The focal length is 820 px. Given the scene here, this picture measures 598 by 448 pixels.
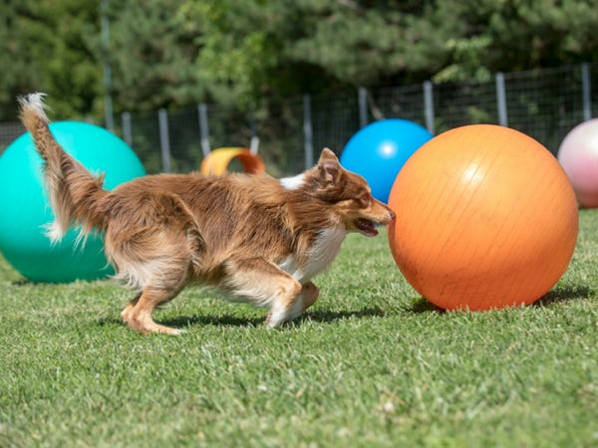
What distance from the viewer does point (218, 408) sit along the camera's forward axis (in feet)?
13.3

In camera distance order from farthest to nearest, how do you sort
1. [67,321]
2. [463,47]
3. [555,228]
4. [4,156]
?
[463,47]
[4,156]
[67,321]
[555,228]

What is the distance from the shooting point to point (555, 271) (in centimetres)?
568

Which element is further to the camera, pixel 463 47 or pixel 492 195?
pixel 463 47

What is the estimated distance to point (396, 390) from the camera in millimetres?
3971

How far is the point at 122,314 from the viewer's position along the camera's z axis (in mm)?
6511

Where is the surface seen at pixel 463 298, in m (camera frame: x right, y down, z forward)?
(1.15, 0.52, 5.73)

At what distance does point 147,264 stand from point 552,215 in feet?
9.54

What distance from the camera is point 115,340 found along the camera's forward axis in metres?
5.91

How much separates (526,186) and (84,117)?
130 ft

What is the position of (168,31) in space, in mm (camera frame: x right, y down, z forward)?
(-5535, -8210, 35077)

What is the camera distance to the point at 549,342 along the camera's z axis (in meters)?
4.56

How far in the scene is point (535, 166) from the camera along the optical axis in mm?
5573

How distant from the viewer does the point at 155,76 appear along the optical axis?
112 feet

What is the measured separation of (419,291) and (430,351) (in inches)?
53.3

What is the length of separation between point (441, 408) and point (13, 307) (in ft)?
17.0

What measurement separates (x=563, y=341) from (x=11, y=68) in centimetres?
4079

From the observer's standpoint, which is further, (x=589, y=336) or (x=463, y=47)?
(x=463, y=47)

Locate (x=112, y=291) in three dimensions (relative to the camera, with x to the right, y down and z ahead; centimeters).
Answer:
(-189, 68, 832)

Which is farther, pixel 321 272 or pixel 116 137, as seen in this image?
pixel 116 137

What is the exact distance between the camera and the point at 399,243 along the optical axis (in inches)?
230

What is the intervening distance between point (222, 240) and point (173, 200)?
0.48 m

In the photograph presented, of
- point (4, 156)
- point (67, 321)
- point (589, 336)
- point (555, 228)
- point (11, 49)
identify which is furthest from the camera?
point (11, 49)
